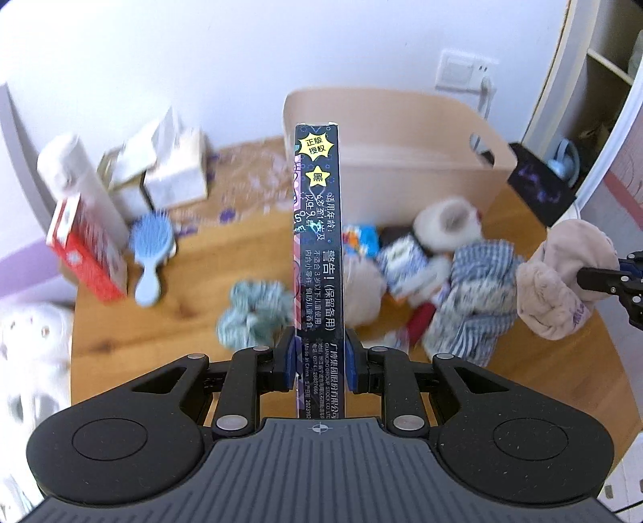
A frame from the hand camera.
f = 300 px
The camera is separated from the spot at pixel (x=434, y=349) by 28.7cm.
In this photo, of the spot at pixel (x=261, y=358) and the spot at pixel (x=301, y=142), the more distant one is the spot at pixel (x=301, y=142).
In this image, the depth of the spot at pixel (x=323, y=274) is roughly 13.6cm.
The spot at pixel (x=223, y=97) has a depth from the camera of 42.2cm.
